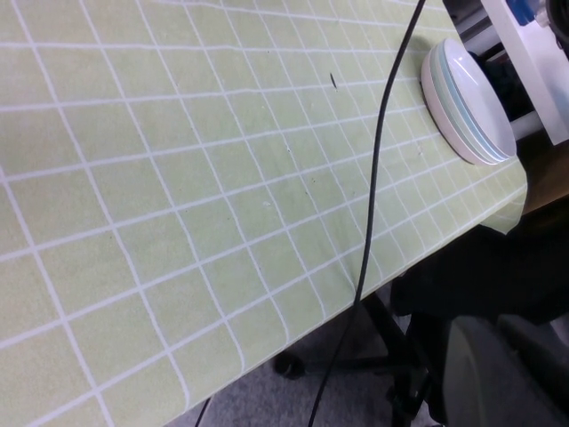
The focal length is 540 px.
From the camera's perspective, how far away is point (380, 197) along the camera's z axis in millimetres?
572

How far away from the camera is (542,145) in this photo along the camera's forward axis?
3.504ft

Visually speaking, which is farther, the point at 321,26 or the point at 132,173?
the point at 321,26

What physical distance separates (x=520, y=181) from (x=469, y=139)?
0.258m

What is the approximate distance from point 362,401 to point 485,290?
586 mm

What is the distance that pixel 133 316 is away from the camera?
31.5 centimetres

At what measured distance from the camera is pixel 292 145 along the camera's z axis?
1.637 ft

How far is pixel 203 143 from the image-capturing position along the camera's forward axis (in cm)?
41.7

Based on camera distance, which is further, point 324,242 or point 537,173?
point 537,173

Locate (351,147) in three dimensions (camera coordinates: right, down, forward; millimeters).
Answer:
(75, -83, 573)

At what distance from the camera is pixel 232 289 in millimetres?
378

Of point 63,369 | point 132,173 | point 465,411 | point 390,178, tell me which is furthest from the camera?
point 390,178

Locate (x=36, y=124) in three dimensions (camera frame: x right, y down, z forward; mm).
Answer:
(-144, -60, 320)

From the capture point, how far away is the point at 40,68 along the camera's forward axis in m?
0.338

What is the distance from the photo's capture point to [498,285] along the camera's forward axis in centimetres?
100.2

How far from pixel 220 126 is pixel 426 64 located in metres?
0.428

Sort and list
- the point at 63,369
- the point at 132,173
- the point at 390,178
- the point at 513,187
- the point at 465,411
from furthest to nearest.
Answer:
the point at 513,187, the point at 390,178, the point at 132,173, the point at 63,369, the point at 465,411

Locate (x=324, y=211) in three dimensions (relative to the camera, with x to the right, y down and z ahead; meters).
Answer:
(0.040, -0.013, 0.493)

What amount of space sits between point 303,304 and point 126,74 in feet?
0.709

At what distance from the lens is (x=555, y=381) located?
87mm

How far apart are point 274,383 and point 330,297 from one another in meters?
0.859

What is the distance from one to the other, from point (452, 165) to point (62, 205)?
570mm

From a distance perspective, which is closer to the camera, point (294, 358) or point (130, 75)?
point (130, 75)
